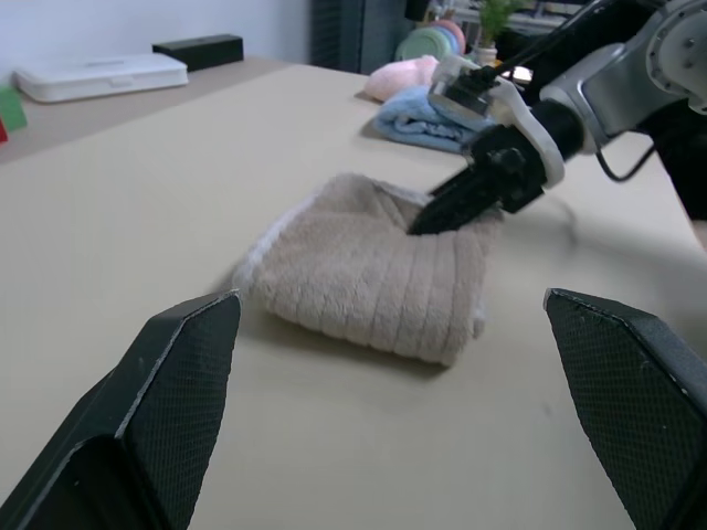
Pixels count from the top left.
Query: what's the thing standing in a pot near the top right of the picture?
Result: a green plant
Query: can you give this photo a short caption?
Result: robot arm handling a folded towel
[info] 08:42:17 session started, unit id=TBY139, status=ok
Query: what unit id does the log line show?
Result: TBY139
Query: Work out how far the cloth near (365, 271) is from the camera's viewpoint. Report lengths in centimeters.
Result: 23.3 cm
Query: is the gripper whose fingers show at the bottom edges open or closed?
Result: it's open, with a wide gap between the two fingers.
